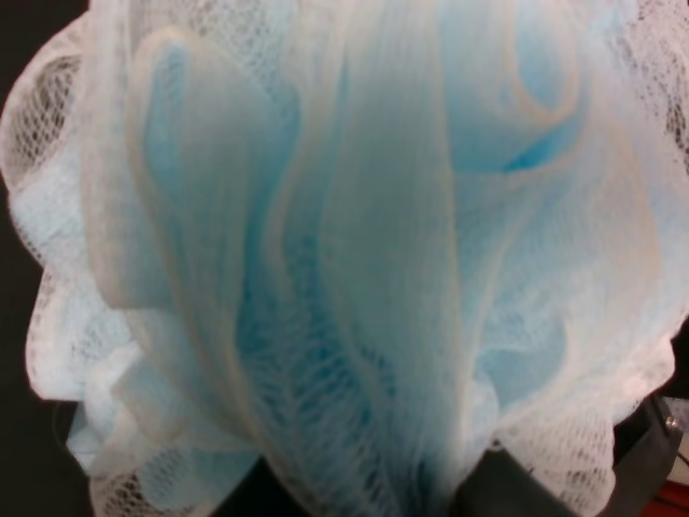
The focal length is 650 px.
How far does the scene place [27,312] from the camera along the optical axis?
0.979 feet

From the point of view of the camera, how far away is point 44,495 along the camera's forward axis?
304 millimetres

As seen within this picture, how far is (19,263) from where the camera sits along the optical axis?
0.971 feet

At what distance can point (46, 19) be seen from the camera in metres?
0.301
